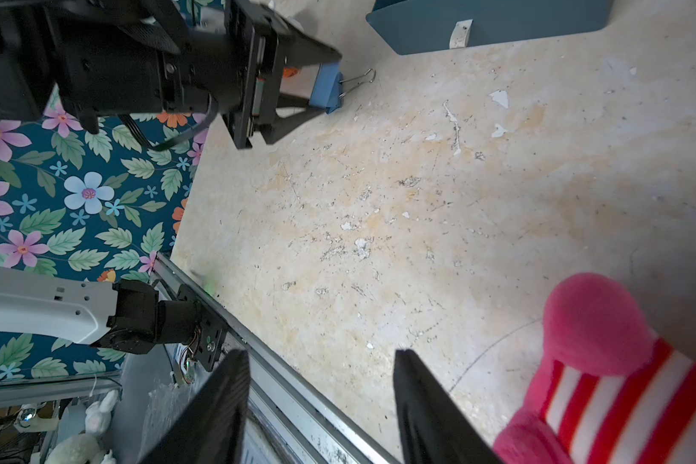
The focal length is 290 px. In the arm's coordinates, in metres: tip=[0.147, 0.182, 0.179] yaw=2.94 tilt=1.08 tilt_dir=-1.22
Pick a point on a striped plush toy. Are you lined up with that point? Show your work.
Striped plush toy: at (619, 397)
Spot straight below the gripper: (482, 345)
Error right in the image ≈ 0.068 m
Error up in the image ≈ -0.015 m
Image right, in the arm's axes = (cos(yaw), sin(yaw)) = (cos(2.94), sin(2.94)) = (-0.980, 0.200)
Image up, in the arm's axes = (-sin(yaw), cos(yaw)) = (-0.200, -0.980)
Move = error right * image right + error up * image up = 0.068 * (-0.980, 0.200) + (-0.015) * (-0.200, -0.980) = (-0.064, 0.028) m
Target = tip + move = (0.147, 0.182) + (-0.064, 0.028) = (0.083, 0.210) m
Length of the move = sqrt((-0.064)^2 + 0.028^2) = 0.070 m
Lined up (within 0.02 m)? 0.070 >= 0.02, so no
